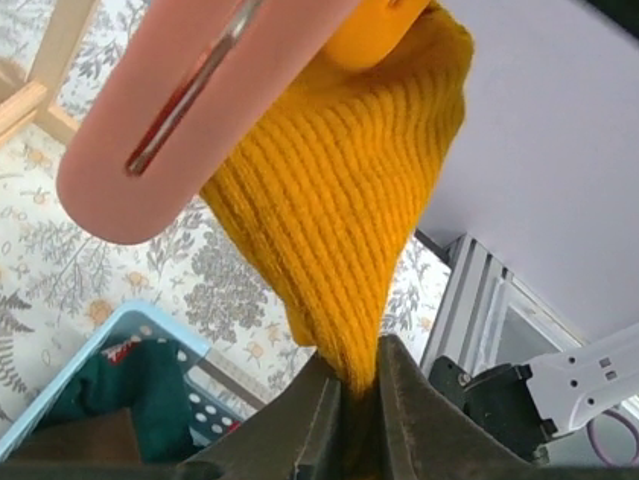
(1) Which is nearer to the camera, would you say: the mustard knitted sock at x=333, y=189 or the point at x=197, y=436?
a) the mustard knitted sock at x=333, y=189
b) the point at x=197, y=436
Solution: a
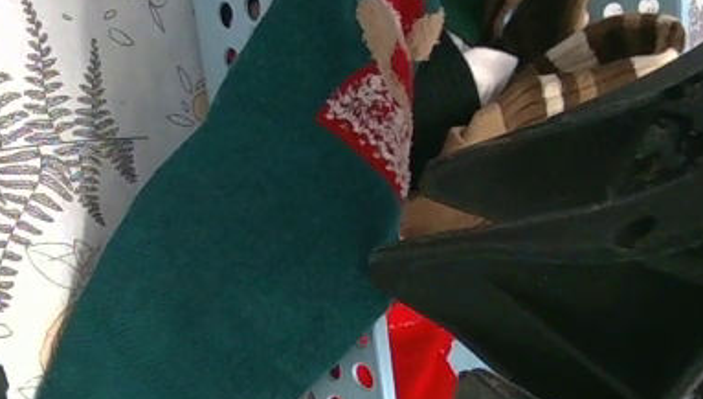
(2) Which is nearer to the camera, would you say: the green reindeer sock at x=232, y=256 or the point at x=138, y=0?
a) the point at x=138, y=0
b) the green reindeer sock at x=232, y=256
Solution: b
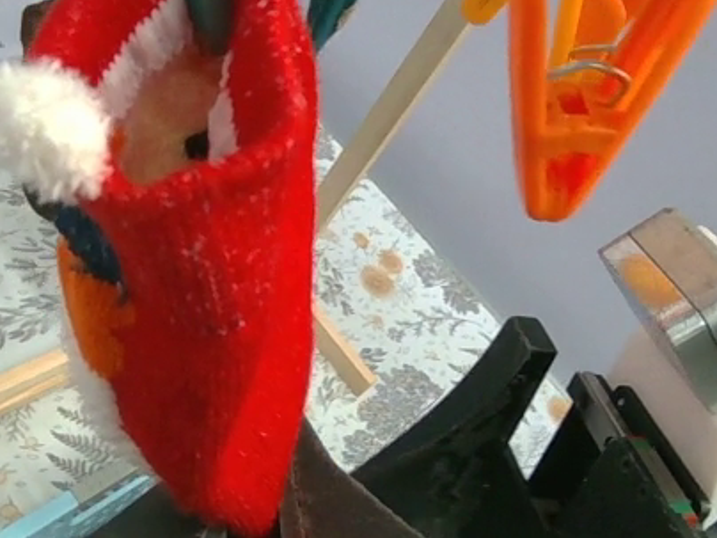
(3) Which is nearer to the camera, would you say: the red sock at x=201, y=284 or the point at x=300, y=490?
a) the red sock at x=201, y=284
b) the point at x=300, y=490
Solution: a
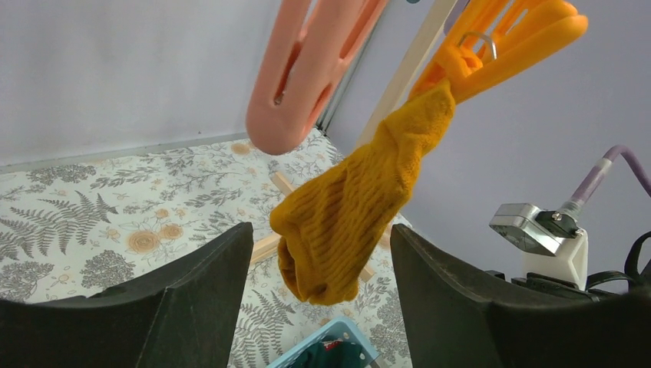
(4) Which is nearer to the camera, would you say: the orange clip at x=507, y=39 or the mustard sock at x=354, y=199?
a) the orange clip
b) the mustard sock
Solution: a
